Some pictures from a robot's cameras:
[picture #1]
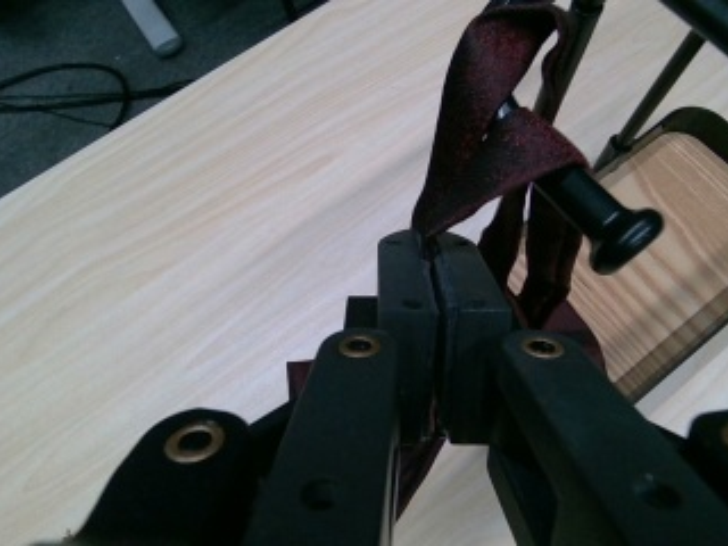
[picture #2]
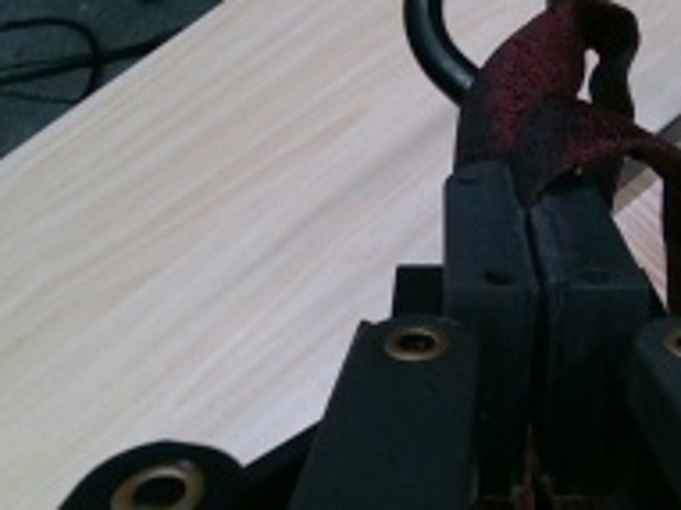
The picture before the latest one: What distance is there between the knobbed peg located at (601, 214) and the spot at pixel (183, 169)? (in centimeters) around 30.5 centimetres
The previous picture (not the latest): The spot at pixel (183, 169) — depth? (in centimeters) around 32.8 centimetres
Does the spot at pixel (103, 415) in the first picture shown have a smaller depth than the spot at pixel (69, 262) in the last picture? yes
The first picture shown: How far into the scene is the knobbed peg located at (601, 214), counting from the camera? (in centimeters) around 7.0 centimetres
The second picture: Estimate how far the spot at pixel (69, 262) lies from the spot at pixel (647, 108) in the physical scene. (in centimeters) around 27.8 centimetres
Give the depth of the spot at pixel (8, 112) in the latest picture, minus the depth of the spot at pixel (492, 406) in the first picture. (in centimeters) 129.2 centimetres
